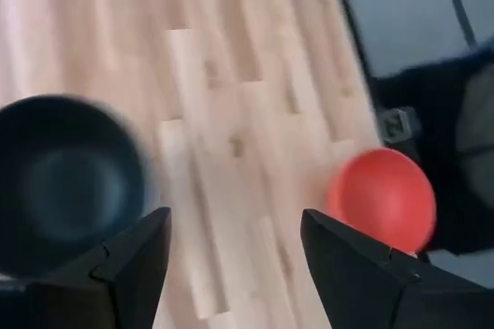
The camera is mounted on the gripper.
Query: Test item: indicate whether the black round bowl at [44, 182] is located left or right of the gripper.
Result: Left
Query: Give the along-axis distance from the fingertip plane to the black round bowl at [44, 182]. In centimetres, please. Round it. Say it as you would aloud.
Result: Twenty-three centimetres
